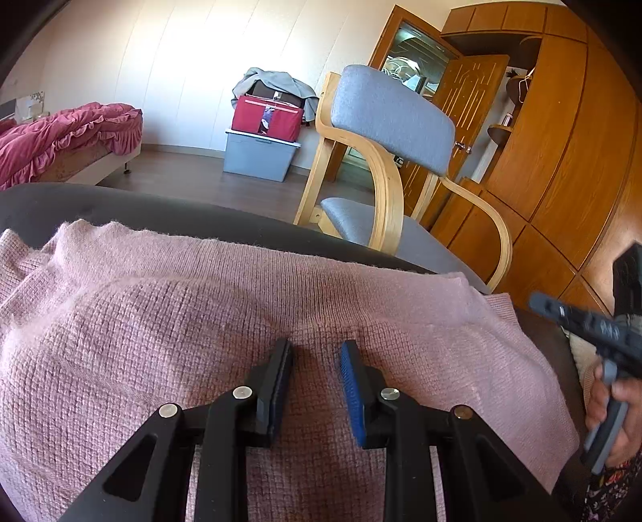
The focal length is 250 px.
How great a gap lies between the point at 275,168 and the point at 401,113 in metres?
1.39

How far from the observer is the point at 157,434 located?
46 mm

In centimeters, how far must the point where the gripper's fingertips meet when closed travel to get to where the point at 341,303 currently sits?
2.7

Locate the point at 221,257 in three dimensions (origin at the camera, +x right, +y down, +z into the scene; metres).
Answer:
(-0.052, -0.014, 0.129)

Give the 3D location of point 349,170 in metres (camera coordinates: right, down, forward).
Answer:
(0.367, -1.233, 2.517)

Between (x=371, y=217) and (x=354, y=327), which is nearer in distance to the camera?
(x=354, y=327)

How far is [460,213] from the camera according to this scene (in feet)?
4.32

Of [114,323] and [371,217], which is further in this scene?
[371,217]

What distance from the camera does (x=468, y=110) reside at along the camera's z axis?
54.37 inches

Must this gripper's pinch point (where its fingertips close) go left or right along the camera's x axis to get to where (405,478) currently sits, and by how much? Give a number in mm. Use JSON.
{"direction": "right", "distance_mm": 20}

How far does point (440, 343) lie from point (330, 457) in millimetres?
96

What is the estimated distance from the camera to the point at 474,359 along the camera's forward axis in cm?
13.3

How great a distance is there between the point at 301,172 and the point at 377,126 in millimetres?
1700

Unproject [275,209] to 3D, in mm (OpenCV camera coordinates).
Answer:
(-249, -446, 1447)

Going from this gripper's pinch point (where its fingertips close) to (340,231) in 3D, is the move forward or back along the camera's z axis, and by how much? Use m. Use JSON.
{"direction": "forward", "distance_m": 0.387}

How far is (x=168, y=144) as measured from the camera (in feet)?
5.47

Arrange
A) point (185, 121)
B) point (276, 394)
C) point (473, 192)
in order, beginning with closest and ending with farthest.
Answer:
1. point (276, 394)
2. point (473, 192)
3. point (185, 121)

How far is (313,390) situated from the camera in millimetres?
95

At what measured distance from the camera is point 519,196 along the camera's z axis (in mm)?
859

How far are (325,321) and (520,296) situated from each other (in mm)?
1196

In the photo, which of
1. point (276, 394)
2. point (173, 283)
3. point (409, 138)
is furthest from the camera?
point (409, 138)

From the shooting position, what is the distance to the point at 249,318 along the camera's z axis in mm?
107

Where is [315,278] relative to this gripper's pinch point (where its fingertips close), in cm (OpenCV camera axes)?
(0.0, -3.7, 1.0)

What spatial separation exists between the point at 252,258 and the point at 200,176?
1.71 metres

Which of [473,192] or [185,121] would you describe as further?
[185,121]

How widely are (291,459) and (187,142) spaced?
2.37 m

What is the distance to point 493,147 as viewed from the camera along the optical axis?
1.41m
